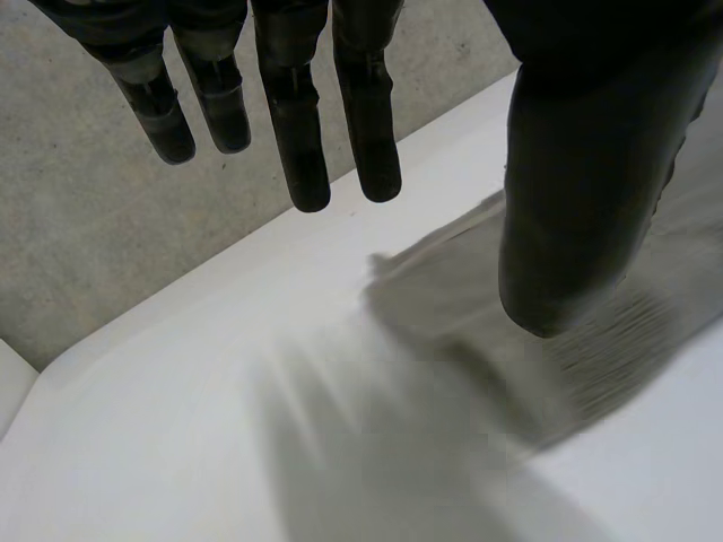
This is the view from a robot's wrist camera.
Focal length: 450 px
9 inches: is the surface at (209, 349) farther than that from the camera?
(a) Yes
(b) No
(a)
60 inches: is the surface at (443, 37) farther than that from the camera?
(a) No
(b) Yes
(a)
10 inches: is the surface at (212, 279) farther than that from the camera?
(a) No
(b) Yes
(b)
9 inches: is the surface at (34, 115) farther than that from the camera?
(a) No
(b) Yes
(b)
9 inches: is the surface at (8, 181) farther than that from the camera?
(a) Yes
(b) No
(a)
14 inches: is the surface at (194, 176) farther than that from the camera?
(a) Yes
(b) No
(a)
